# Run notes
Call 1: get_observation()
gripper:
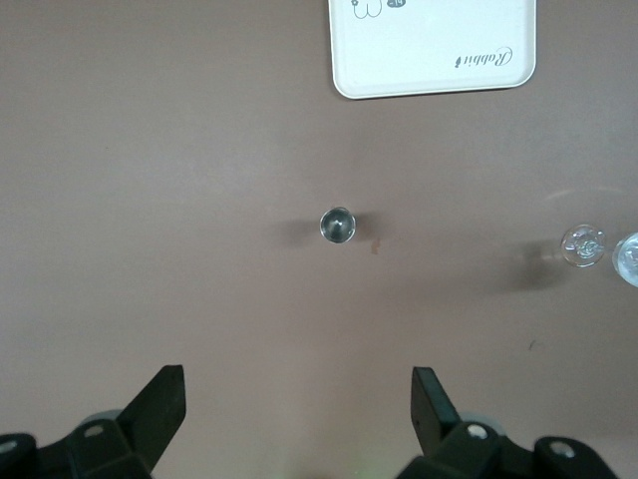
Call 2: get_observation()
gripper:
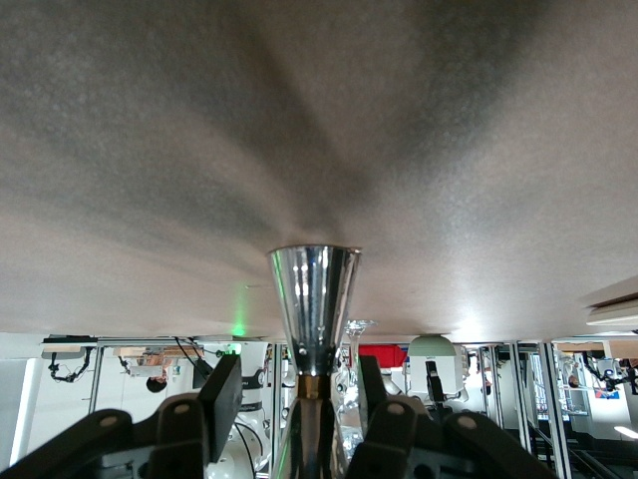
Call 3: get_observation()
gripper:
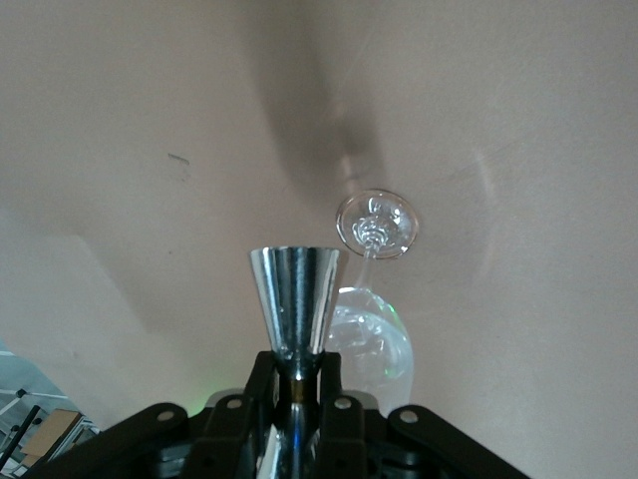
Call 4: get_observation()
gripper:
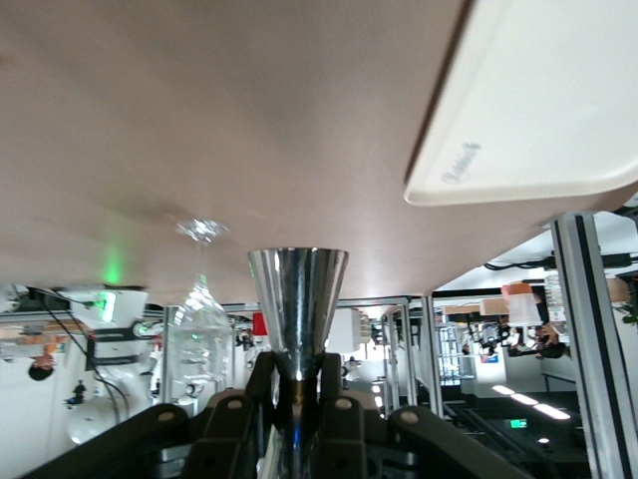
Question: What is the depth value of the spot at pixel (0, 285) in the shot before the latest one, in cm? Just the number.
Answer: 54.2

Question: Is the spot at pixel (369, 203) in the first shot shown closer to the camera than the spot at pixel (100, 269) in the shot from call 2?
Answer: Nope.

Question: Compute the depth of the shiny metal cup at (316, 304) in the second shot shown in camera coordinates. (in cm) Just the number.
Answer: 15.0

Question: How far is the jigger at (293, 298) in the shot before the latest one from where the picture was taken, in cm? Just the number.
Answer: 13.9

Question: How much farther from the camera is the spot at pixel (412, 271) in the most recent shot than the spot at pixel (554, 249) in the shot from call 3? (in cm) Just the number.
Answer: 72.7

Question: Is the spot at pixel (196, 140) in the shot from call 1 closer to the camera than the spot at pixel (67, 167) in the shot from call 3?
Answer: Nope.

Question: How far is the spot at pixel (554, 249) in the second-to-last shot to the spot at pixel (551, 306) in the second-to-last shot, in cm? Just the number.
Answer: 6.4

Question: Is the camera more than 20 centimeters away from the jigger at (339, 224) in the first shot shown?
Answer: Yep.

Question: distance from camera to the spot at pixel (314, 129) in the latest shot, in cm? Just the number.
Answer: 27.9

